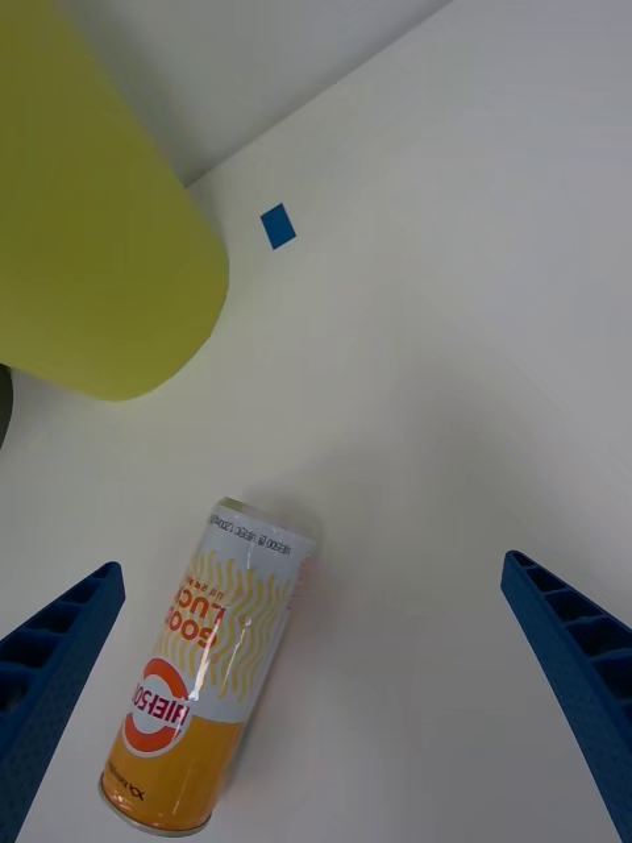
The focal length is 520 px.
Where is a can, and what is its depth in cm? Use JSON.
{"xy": [210, 672], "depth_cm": 21.6}
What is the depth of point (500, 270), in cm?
28.2
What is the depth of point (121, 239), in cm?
26.6
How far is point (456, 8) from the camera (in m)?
0.375
